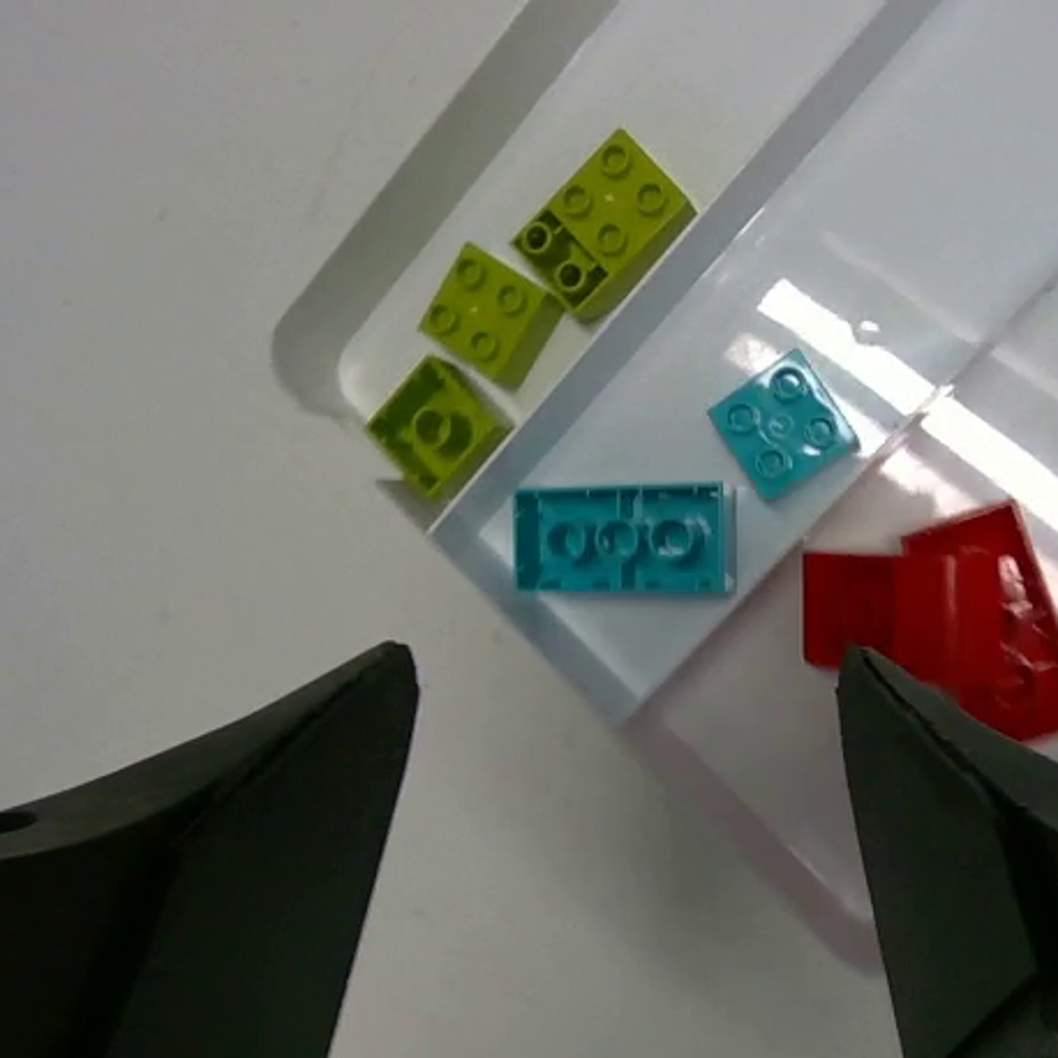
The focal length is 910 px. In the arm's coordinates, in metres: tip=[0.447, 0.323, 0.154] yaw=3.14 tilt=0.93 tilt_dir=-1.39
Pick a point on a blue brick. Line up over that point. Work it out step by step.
Blue brick: at (784, 428)
Where the gripper would land: (745, 629)
Error right in the picture ~ 0.014 m
Error up in the picture ~ 0.058 m
Picture right, in the arm's axes = (cos(yaw), sin(yaw)) = (cos(3.14), sin(3.14)) = (-1.000, 0.002)
Picture up, in the arm's axes = (-sin(yaw), cos(yaw)) = (-0.002, -1.000)
Move = error right * picture right + error up * picture up = 0.014 * (-1.000, 0.002) + 0.058 * (-0.002, -1.000) = (-0.014, -0.058) m
Goal = tip + move = (0.447, 0.323) + (-0.014, -0.058) = (0.433, 0.265) m
Distance to move = sqrt((-0.014)**2 + (-0.058)**2) = 0.060 m
Already lined up (within 0.02 m)? 0.060 >= 0.02, so no
